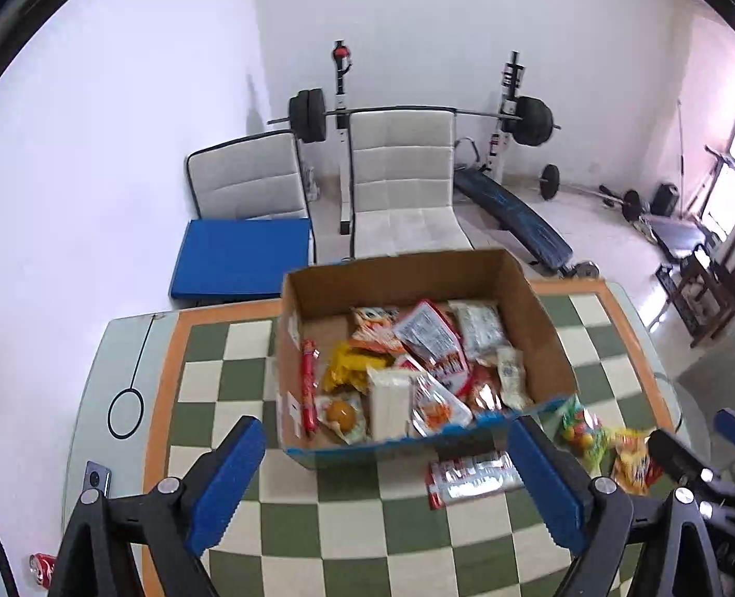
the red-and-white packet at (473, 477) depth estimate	33.0 cm
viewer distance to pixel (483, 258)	44.7 cm
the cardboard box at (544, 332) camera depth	36.0 cm
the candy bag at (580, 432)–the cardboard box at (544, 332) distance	15.0 cm
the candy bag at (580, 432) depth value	32.9 cm
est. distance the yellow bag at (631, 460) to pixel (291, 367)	48.9 cm
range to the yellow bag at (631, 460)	28.5 cm
